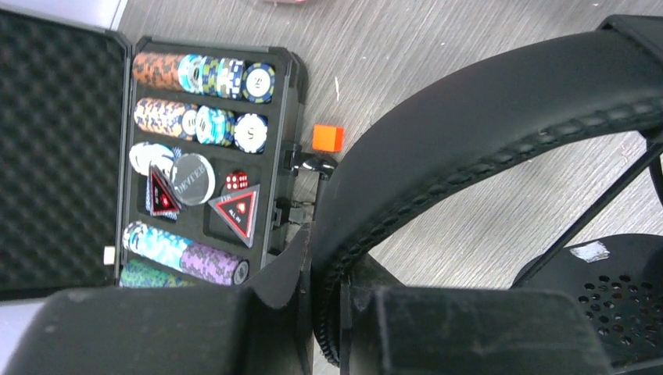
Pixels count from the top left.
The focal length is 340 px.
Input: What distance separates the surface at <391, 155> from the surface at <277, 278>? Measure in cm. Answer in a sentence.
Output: The distance separating the surface at <391, 155> and the surface at <277, 278> is roughly 4.2 cm.
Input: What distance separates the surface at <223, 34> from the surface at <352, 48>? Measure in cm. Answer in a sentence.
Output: The distance separating the surface at <223, 34> and the surface at <352, 48> is roughly 16.6 cm.
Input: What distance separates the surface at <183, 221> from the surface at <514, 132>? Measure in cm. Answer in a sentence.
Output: The distance separating the surface at <183, 221> and the surface at <514, 132> is roughly 39.6 cm.
